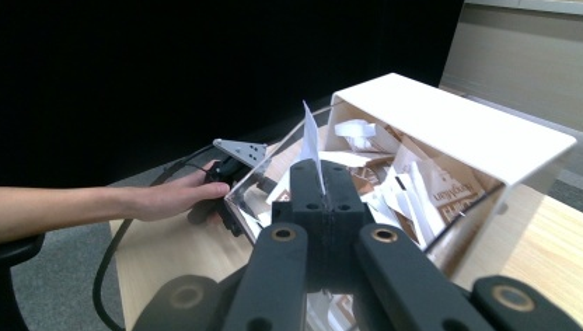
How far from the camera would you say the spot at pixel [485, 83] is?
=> 1539 mm
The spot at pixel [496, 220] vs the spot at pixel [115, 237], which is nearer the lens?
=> The spot at pixel [496, 220]
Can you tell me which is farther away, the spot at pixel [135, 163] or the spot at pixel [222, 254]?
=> The spot at pixel [135, 163]
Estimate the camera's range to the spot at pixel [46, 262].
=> 1288 mm
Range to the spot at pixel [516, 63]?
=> 1390 mm
